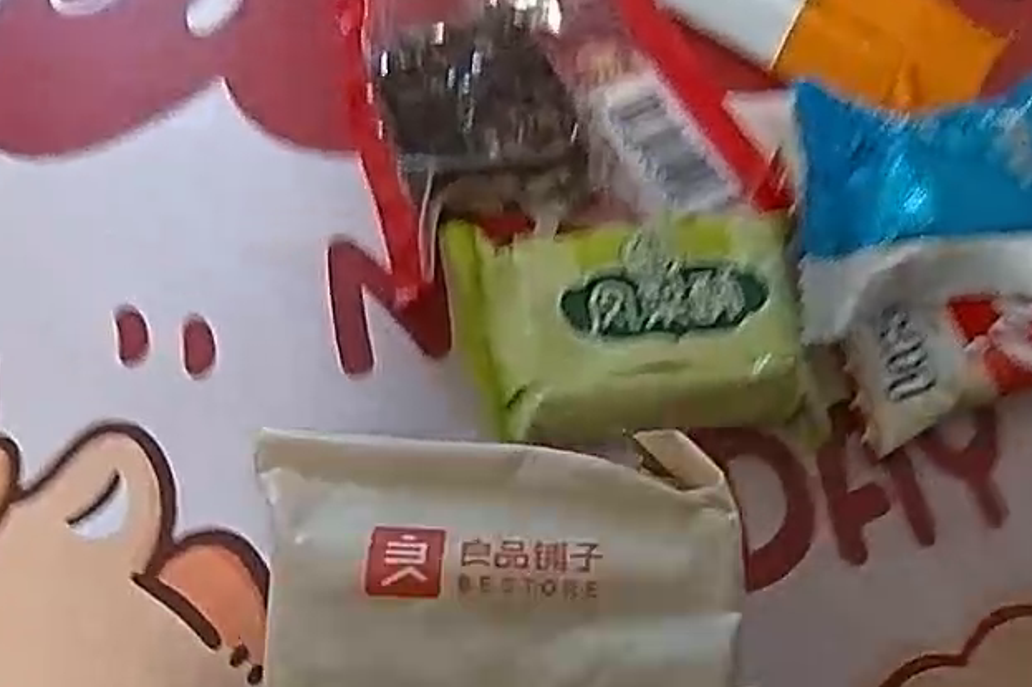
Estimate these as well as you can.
From the camera's viewpoint, should the blue packet located at (996,166) be moved right or left to close the sideways gap to the green packet located at (610,331)? Format: JSON Answer: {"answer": "left"}
Suppose one were moved onto the camera's line of sight to the other, both keeping their distances. Which of the green packet located at (610,331) or the beige cracker pack would do the blocking? Format: JSON Answer: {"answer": "the beige cracker pack"}
Would the green packet located at (610,331) need a longer hook than the beige cracker pack to pull it in to the camera? Format: JSON Answer: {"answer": "yes"}
Reading the photo as a north-up map, which of the green packet located at (610,331) or the blue packet located at (996,166) would you reach first when walking in from its southern edge? Format: JSON Answer: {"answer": "the green packet"}
Which would a vertical shutter slit moving right-to-left across the frame expose first, the blue packet located at (996,166) or the beige cracker pack? Format: JSON Answer: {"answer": "the blue packet"}
